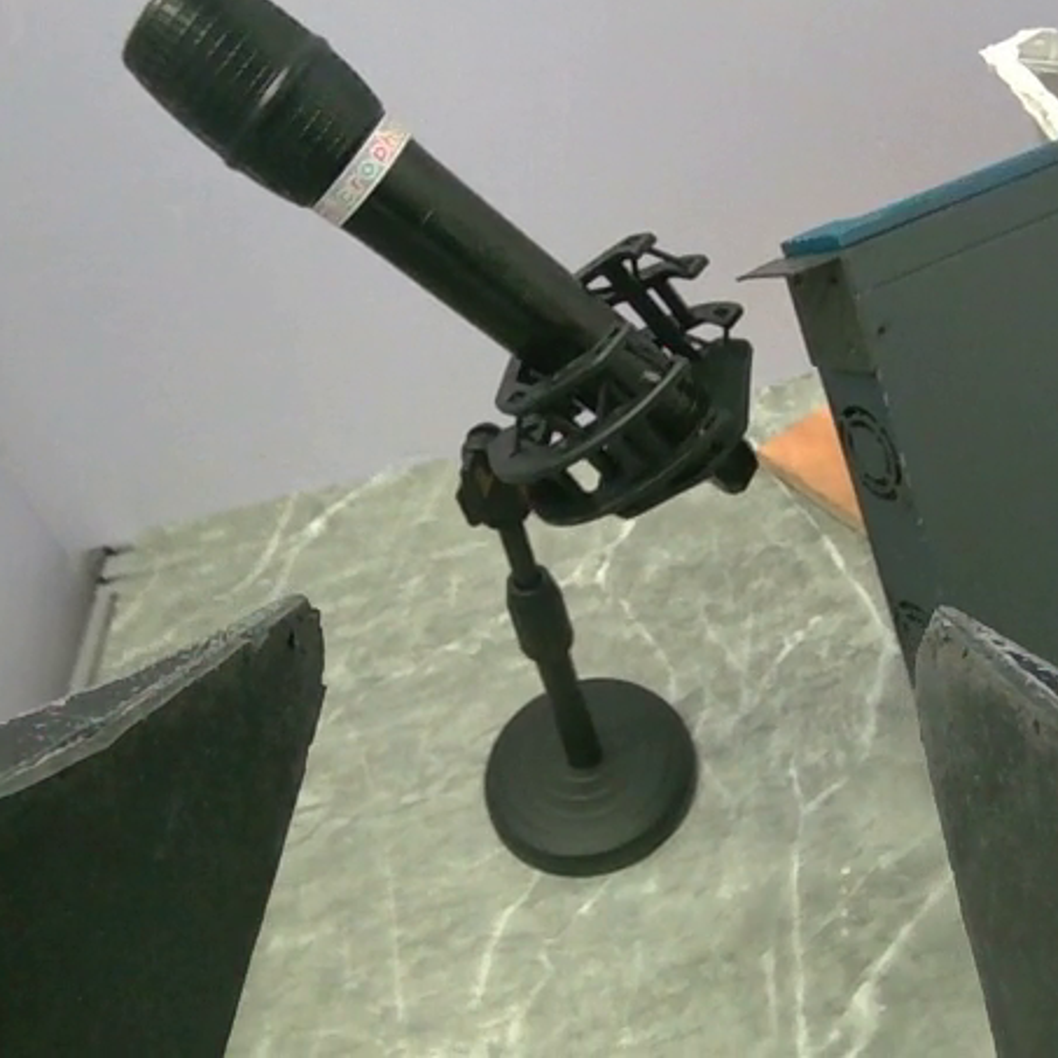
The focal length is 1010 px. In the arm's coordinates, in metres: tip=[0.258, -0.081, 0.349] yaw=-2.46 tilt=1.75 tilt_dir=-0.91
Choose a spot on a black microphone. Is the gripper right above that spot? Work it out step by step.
Black microphone: at (374, 171)
Going straight down, the gripper lands: below the picture
Offset right in the picture ≈ -0.078 m
Offset up in the picture ≈ 0.179 m
Picture right, in the arm's axes = (cos(yaw), sin(yaw)) = (cos(-2.46), sin(-2.46)) = (-0.777, -0.630)
Picture up, in the arm's axes = (-sin(yaw), cos(yaw)) = (0.630, -0.777)
Move = offset right × picture right + offset up × picture up = -0.078 × (-0.777, -0.630) + 0.179 × (0.630, -0.777) = (0.173, -0.090) m
Goal = tip + move = (0.258, -0.081) + (0.173, -0.090) = (0.431, -0.171) m
Distance to move = √(0.173² + (-0.090)²) = 0.195 m
Lined up (within 0.02 m)? 0.195 ≥ 0.02, so no
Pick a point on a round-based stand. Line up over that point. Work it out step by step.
Round-based stand: at (592, 778)
Going straight down, the gripper lands: below the picture
Offset right in the picture ≈ -0.065 m
Offset up in the picture ≈ 0.189 m
Picture right, in the arm's axes = (cos(yaw), sin(yaw)) = (cos(-2.46), sin(-2.46)) = (-0.777, -0.630)
Picture up, in the arm's axes = (-sin(yaw), cos(yaw)) = (0.630, -0.777)
Move = offset right × picture right + offset up × picture up = -0.065 × (-0.777, -0.630) + 0.189 × (0.630, -0.777) = (0.170, -0.106) m
Goal = tip + move = (0.258, -0.081) + (0.170, -0.106) = (0.428, -0.187) m
Distance to move = √(0.170² + (-0.106)²) = 0.200 m
Lined up to begin with (within 0.02 m)? 0.200 ≥ 0.02, so no
